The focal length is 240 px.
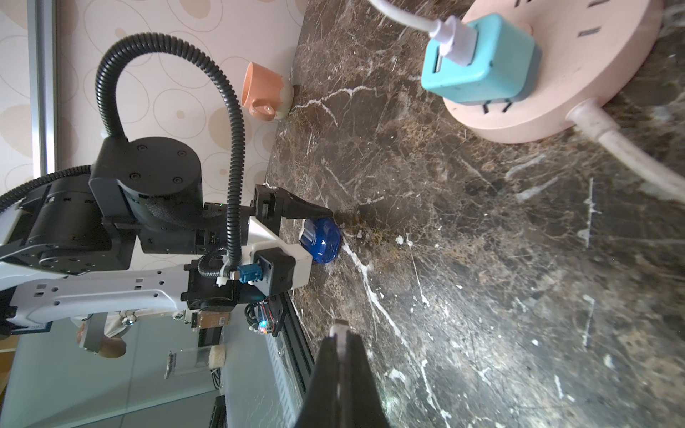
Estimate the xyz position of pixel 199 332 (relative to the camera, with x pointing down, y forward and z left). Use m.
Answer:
(0.387, 0.829, 0.492)

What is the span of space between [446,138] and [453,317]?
0.14 metres

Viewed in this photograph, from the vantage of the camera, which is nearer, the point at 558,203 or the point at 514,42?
the point at 514,42

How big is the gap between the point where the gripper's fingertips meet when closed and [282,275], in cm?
12.4

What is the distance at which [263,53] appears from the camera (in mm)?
593

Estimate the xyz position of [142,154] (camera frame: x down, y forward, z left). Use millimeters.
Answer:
(-43, 191, 159)

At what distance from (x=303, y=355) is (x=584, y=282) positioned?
0.35m

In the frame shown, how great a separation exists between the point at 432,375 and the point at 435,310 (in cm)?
4.7

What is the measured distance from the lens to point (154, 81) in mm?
528

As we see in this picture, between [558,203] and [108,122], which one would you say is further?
[108,122]

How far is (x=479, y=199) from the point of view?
17.7cm

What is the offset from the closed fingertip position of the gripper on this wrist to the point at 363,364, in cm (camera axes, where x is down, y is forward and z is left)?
(-0.6, -1.9, -0.6)

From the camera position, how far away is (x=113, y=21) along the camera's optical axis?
1.526 ft

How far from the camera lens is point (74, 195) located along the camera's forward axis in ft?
0.71

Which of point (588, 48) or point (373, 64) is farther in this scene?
point (373, 64)

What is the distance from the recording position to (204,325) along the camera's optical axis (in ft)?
2.44

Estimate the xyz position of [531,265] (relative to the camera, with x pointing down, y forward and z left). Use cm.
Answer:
(3.0, 14.8, -11.7)

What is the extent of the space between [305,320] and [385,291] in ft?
0.61

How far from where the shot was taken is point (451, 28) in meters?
0.10

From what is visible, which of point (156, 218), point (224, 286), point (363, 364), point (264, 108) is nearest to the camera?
point (363, 364)

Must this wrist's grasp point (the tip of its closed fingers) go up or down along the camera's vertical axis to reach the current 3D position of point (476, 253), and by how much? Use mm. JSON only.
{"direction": "up", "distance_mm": 23}

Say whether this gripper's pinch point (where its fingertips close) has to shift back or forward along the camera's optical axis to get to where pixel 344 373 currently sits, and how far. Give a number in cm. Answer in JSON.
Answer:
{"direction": "back", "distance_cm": 2.2}

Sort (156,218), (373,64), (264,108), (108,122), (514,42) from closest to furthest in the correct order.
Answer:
(514,42)
(108,122)
(156,218)
(373,64)
(264,108)

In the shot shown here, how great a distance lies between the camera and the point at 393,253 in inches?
9.48

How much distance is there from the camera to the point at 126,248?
0.23 meters

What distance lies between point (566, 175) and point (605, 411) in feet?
0.37

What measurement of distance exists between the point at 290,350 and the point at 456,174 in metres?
0.36
